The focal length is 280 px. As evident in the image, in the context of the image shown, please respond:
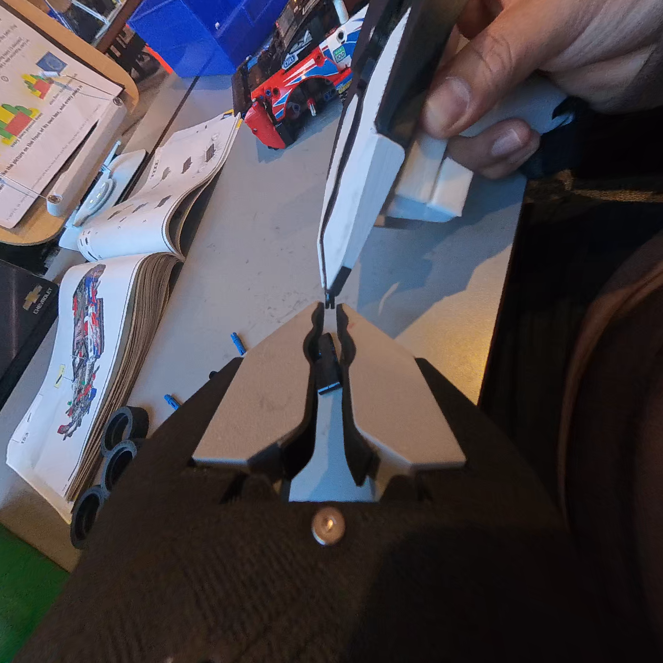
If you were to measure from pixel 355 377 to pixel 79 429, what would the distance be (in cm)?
31.6

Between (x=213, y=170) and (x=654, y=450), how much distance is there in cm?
45.2

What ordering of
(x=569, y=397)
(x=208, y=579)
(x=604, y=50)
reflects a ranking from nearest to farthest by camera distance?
(x=208, y=579) < (x=604, y=50) < (x=569, y=397)

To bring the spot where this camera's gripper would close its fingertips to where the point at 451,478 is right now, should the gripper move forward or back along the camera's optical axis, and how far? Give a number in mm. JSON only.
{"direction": "back", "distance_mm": 91}

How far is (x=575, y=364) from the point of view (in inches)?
7.46

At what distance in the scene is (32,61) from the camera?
39.9 cm

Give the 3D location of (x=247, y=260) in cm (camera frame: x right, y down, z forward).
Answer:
(-8.0, -6.8, 26.6)

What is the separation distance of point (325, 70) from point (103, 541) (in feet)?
1.130

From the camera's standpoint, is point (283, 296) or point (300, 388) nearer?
point (300, 388)

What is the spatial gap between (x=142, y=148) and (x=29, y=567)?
0.649m

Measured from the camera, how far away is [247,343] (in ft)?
0.744

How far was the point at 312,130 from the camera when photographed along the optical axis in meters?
0.296

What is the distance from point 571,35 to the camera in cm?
10.1

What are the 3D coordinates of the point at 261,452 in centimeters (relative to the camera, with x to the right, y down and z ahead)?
(-1.7, 2.9, 6.6)

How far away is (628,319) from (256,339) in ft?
0.807

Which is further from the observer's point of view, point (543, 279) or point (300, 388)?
point (543, 279)

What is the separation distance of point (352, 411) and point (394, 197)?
0.093 metres

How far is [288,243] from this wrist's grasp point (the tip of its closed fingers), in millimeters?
122

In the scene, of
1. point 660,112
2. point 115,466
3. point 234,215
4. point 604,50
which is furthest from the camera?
point 234,215

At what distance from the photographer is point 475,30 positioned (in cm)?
12.5

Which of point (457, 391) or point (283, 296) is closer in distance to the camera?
point (457, 391)

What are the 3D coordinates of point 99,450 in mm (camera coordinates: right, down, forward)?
(-212, 109, 254)

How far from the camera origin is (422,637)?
0.126 feet

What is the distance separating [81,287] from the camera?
333mm

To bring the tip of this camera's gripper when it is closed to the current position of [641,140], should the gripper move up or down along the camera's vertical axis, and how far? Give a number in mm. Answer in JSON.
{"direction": "up", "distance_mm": 87}

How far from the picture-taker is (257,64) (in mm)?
302

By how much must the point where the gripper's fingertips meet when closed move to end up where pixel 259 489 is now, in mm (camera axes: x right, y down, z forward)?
(-15, 48, -94)
